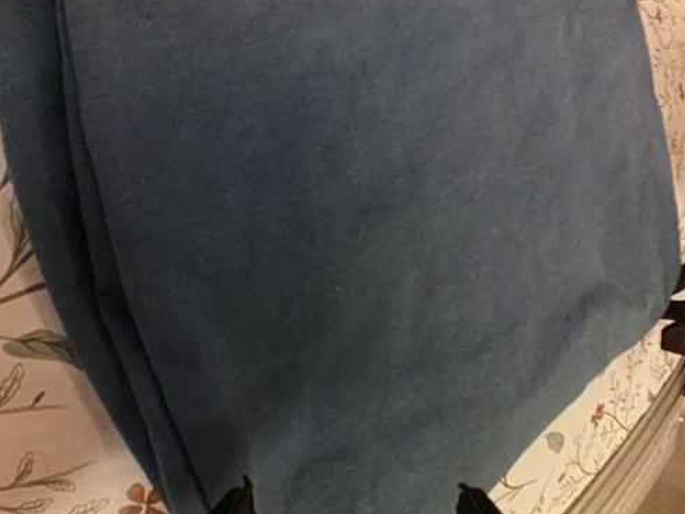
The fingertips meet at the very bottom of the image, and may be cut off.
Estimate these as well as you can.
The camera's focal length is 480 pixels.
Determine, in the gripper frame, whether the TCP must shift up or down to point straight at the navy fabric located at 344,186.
up

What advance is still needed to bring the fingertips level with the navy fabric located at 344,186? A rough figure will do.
7 cm

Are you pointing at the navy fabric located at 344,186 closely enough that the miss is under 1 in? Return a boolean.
false

